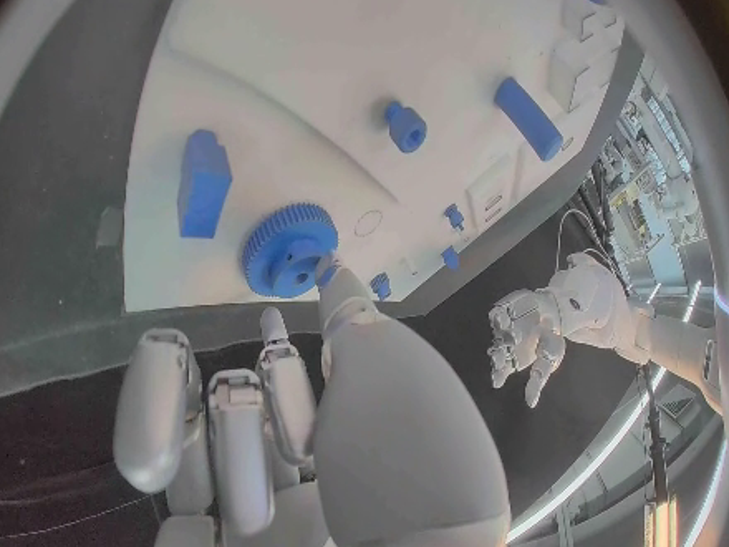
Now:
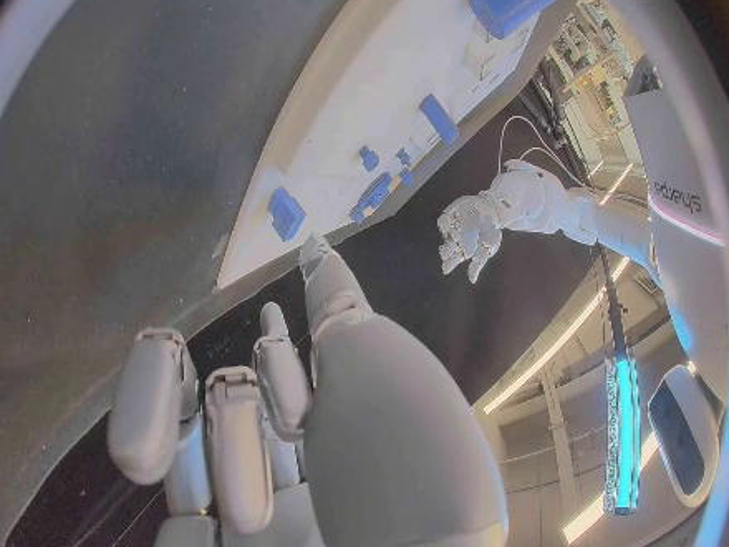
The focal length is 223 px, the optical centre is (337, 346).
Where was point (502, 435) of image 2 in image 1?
out of view
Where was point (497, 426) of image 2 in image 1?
out of view
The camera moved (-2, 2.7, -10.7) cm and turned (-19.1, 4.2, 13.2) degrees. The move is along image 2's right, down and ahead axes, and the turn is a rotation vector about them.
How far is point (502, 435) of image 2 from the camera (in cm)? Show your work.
Match in image 1: out of view, so can't triangulate
Depth: about 228.2 cm
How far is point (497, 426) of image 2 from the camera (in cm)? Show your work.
Match in image 1: out of view, so can't triangulate
Depth: about 227.3 cm
